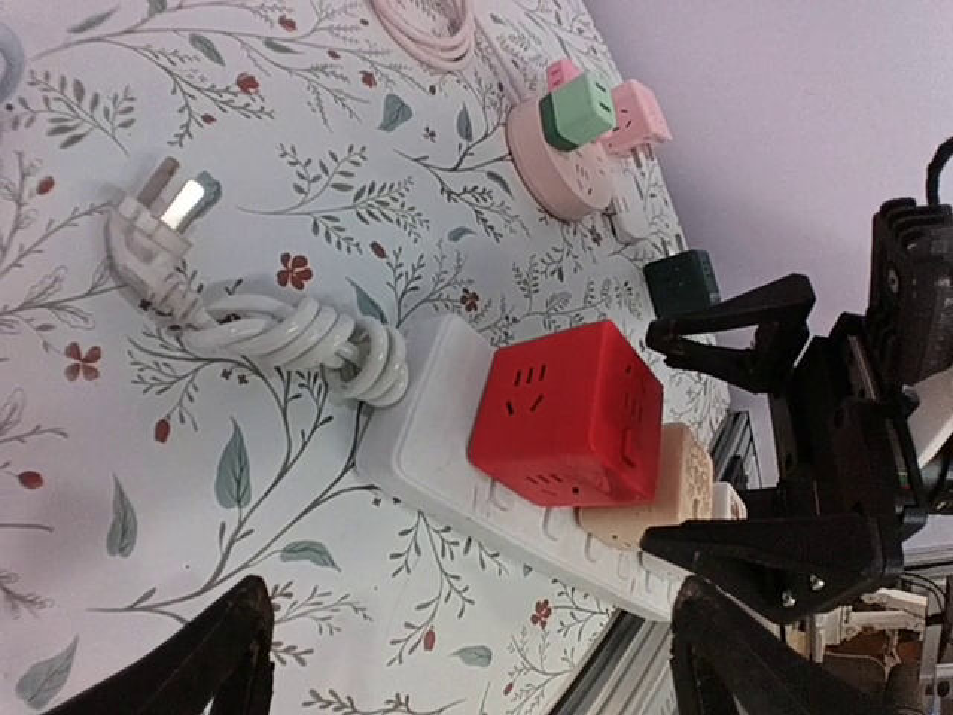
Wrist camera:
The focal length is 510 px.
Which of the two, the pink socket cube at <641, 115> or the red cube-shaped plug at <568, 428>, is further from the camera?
the pink socket cube
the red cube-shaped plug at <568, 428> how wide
80 millimeters
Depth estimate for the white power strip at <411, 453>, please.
186 millimeters
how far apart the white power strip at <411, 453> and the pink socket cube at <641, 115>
396 millimeters
